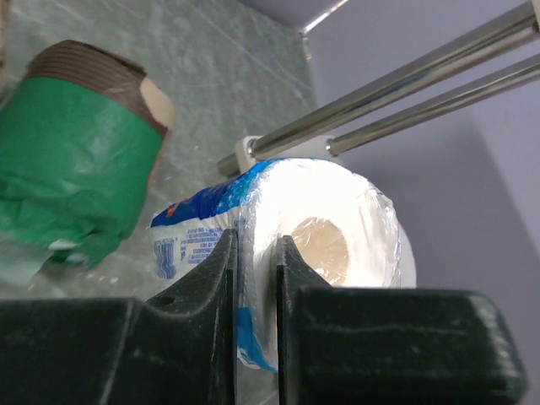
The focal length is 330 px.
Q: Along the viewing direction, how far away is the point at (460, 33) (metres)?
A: Relative to the camera, the point at (460, 33) sits at a depth of 0.472 metres.
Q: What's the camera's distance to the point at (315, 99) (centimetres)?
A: From the lens, the point at (315, 99) is about 62.6 centimetres away.
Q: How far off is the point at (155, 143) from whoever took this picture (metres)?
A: The point at (155, 143) appears at a camera distance of 0.271 metres.
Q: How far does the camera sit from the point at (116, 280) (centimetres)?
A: From where the picture was taken, the point at (116, 280) is about 31.3 centimetres away.
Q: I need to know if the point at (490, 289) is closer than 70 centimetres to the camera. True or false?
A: True.
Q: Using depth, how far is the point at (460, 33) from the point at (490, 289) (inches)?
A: The 3D distance between the point at (460, 33) and the point at (490, 289) comes to 14.3 inches.
